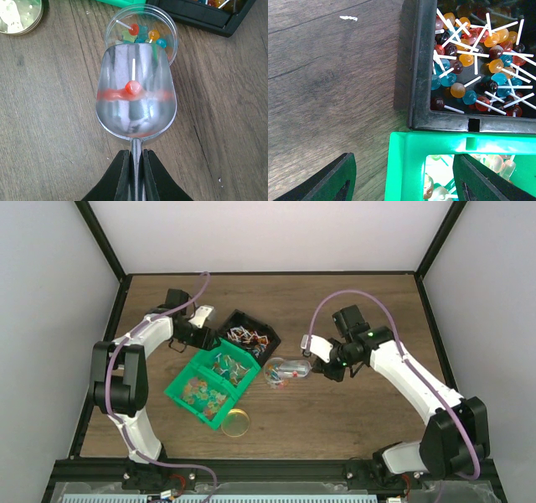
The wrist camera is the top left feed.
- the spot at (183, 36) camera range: 24.3 centimetres
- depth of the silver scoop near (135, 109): 11.9 centimetres
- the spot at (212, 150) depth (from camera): 22.8 centimetres
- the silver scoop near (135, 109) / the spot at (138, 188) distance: 5.4 centimetres
